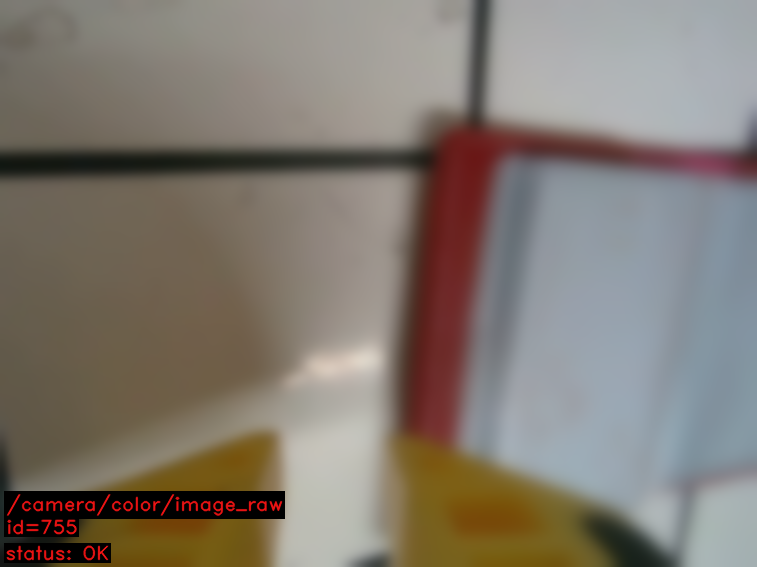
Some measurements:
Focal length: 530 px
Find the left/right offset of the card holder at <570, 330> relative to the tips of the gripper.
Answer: right 57 mm
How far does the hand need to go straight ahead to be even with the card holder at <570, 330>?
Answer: 39 mm
